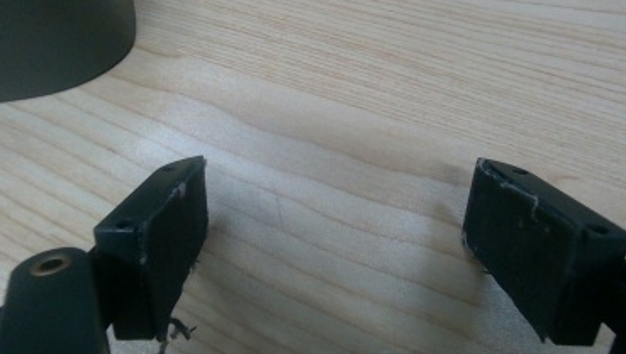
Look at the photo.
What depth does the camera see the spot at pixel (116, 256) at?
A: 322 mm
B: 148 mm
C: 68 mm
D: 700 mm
C
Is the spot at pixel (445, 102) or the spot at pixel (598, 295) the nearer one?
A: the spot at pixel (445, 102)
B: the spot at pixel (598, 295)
B
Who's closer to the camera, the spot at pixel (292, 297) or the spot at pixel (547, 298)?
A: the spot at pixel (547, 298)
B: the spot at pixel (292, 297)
A
